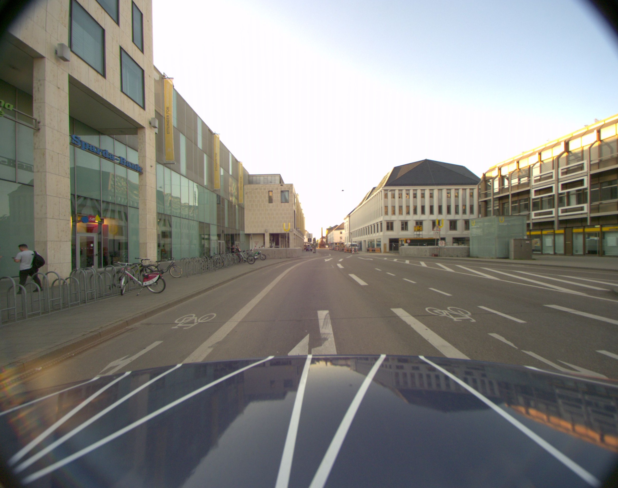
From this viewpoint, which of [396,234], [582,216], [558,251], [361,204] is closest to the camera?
[582,216]

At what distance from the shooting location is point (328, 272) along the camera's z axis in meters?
12.6

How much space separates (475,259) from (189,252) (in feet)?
94.9

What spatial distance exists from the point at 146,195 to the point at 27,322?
10.8 metres

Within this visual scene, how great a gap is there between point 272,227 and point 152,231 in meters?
29.7

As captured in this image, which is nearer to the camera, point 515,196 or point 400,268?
point 400,268

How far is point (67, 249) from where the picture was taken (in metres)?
9.27

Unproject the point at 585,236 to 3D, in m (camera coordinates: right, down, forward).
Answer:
(27.81, -0.96, 21.93)

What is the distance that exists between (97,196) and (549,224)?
139 feet

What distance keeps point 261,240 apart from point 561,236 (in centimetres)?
4483

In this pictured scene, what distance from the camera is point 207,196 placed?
1120 inches

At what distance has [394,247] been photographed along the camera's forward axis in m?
38.8

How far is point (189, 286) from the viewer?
29.6ft

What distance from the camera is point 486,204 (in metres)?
33.2

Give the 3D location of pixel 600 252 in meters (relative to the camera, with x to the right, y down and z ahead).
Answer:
(27.78, 0.55, 20.75)

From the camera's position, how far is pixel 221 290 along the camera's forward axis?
8.54 meters

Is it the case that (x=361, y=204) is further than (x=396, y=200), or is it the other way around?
(x=361, y=204)

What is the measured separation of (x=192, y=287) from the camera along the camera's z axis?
884 centimetres

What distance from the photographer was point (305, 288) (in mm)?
8219

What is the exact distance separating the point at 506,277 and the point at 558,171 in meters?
23.9

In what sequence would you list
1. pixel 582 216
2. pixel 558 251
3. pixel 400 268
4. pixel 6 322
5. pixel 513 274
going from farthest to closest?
pixel 558 251
pixel 582 216
pixel 400 268
pixel 513 274
pixel 6 322

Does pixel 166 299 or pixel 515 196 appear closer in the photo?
pixel 166 299

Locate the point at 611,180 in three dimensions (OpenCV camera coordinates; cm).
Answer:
(2754, -606, 1981)
